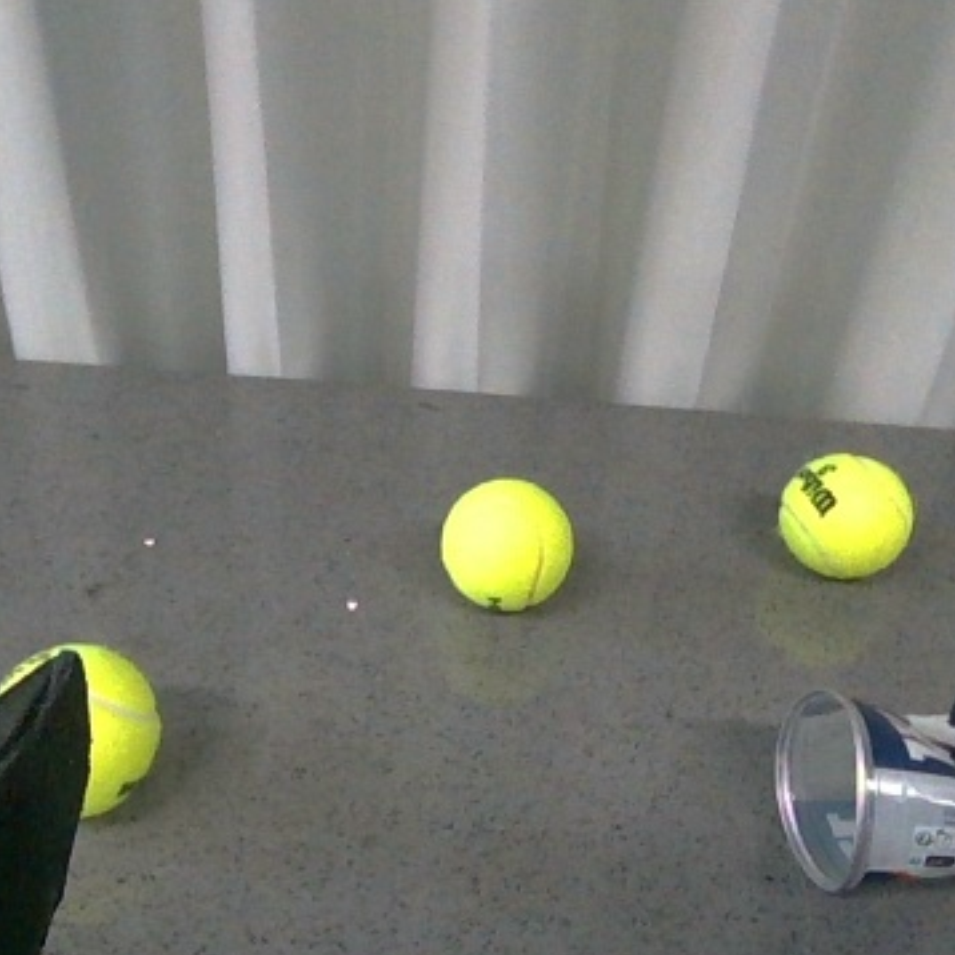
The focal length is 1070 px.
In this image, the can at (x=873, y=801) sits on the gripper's right.
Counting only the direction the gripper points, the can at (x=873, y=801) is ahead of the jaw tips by 19 cm.
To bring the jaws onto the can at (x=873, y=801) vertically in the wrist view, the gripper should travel 22 cm down.
